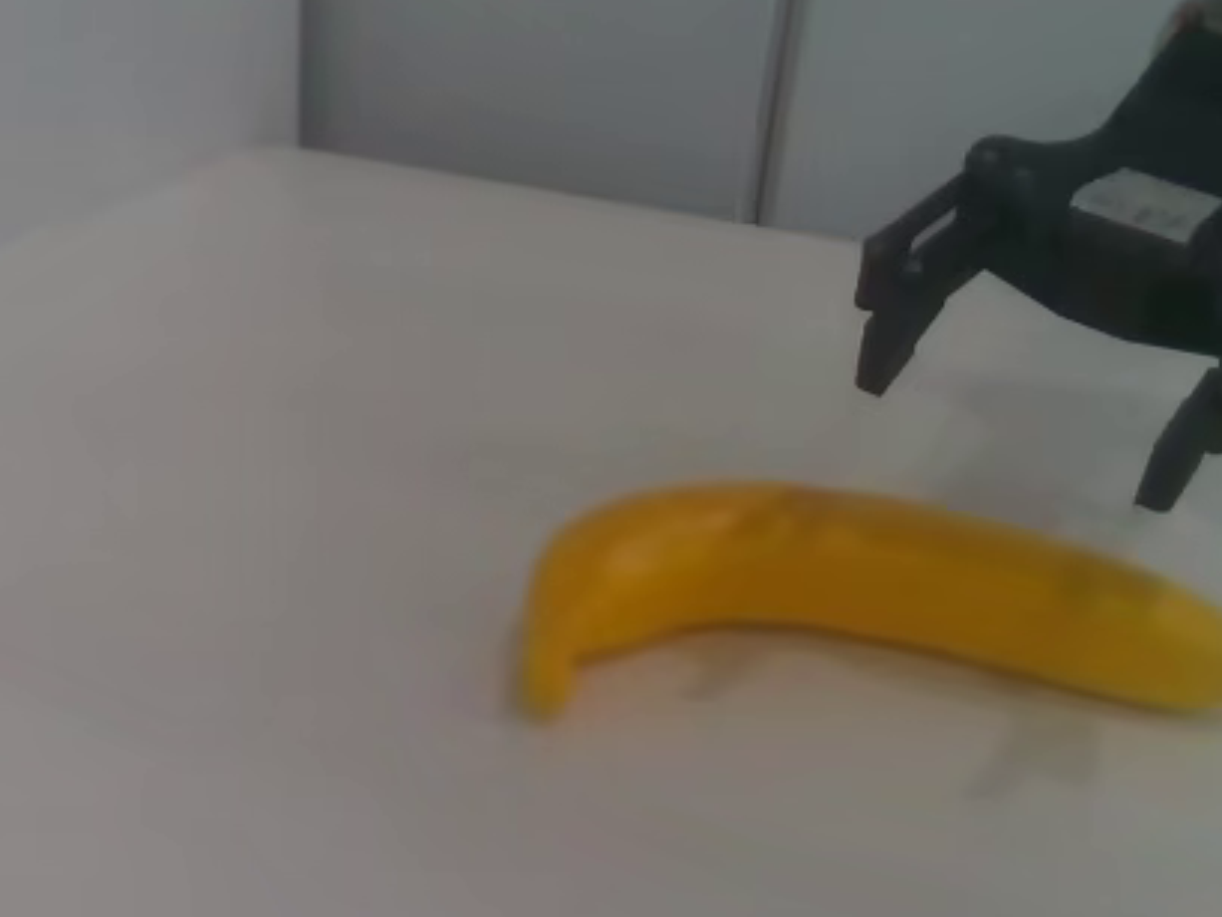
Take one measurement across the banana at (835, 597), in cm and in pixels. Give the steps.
Real size ~ 16.9 cm
Edge pixels: (523, 599), (1199, 596)
Apparent size = sqrt((1199 - 523)**2 + (599 - 596)**2) = 676 px
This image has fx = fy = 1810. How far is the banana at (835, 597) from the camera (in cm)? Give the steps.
Distance = focal length * real size / apparent size = 1810 * 16.9 / 676 = 45.2 cm
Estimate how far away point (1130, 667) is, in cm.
45.5
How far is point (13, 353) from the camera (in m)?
0.63
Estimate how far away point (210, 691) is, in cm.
43.4
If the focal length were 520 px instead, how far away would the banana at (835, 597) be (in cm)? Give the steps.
Distance = focal length * real size / apparent size = 520 * 16.9 / 676 = 13.0 cm
